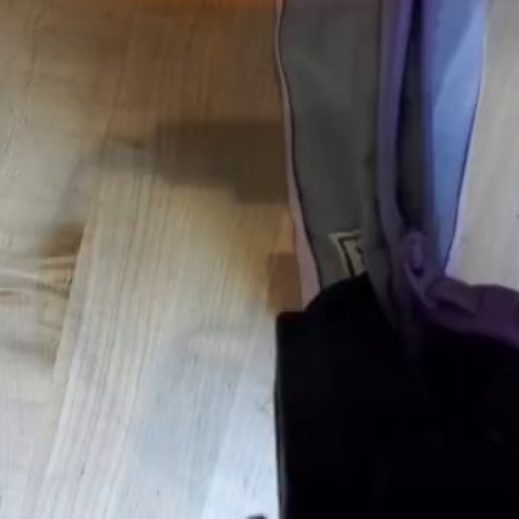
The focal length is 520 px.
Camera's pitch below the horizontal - 84°
